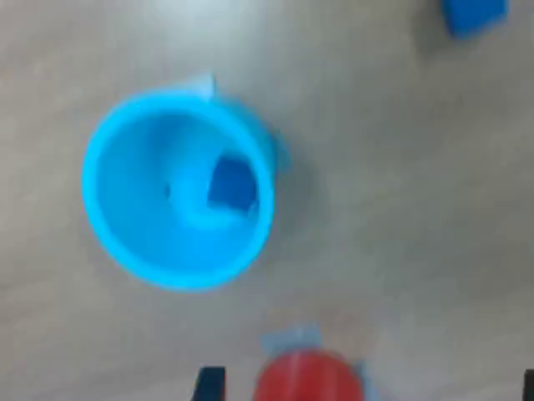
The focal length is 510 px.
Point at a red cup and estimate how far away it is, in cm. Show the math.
Pixel: (303, 375)
Opposite edges: (260, 375), (355, 375)
Size in pixels = 355 - 260 = 95 px
Physical size ≈ 6.7 cm
Depth = focal length × physical size / size in pixels = 510 × 6.7 / 95 = 36.0 cm
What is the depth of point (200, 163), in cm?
32.3
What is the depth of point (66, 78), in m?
0.323
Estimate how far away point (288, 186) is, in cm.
32.6
